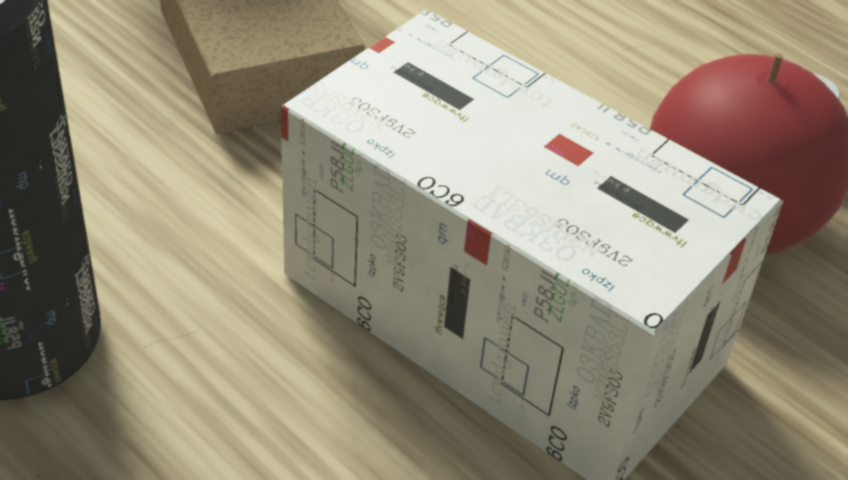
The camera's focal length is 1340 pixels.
- Is the box at column 520, row 240 further away from the camera than the spot at pixel column 216, row 257? Reply YES or NO.
- NO.
- Estimate the distance from the camera to the spot at pixel column 495, row 451. Give it in cm.
- 39.5cm.
- Please tell me the depth of the spot at pixel column 82, row 140 as seen from the camera. Give it in cm.
- 48.0cm.
- Is the spot at pixel column 290, row 433 nearer the camera than the spot at pixel column 116, row 134 is? Reply YES or NO.
- YES.
- distance camera the spot at pixel column 536, row 266
Give it in cm.
- 35.1cm.
- I'd like the distance from the camera to the spot at pixel column 407, row 195. Give it in cm.
- 37.2cm.
